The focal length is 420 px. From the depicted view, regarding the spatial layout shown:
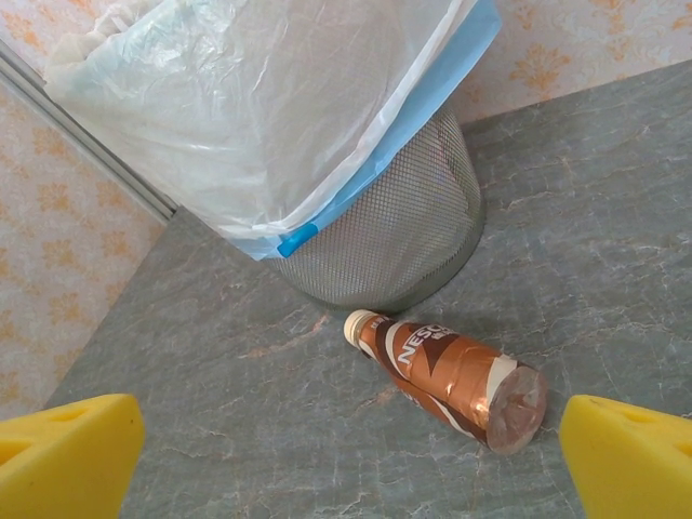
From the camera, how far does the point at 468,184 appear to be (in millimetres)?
360

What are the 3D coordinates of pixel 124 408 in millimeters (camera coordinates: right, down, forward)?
(-47, 31, 87)

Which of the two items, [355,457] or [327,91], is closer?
[327,91]

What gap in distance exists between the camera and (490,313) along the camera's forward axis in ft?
1.085

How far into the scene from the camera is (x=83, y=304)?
2.390ft

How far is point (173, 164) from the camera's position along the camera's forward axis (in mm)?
242

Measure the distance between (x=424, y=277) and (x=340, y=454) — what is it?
6.09 inches

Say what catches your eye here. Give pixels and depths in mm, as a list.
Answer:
- translucent white bag (271,107): 212 mm

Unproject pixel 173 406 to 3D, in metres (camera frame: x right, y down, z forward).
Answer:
(-0.191, 0.162, 0.454)

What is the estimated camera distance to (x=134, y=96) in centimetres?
20.4

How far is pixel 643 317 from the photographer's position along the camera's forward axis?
27.2 cm

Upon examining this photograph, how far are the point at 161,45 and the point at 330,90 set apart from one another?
83 mm

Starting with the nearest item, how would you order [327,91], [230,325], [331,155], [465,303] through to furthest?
1. [327,91]
2. [331,155]
3. [465,303]
4. [230,325]

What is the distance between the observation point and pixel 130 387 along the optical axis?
51.5 cm

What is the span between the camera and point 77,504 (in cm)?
7.2

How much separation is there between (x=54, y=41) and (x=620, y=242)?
0.766 meters

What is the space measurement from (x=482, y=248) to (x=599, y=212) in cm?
9.6

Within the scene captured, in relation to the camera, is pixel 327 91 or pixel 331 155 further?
pixel 331 155
